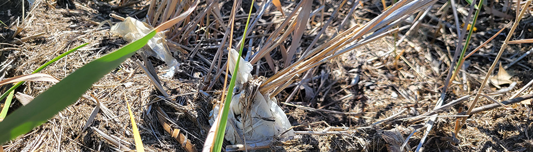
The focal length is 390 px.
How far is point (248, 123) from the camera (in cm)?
71.3
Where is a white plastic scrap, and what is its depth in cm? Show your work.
Pixel: (251, 112)
Opposite edges: (231, 50), (266, 142)
Size in the image = √((266 - 231)² + (142 - 50)²) = 98 px
Actual size ≈ 18.0 cm
Distance = focal length · actual size / size in the image = 390 · 18.0 / 98 = 71.6 cm
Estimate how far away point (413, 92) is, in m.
0.964
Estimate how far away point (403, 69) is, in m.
1.030
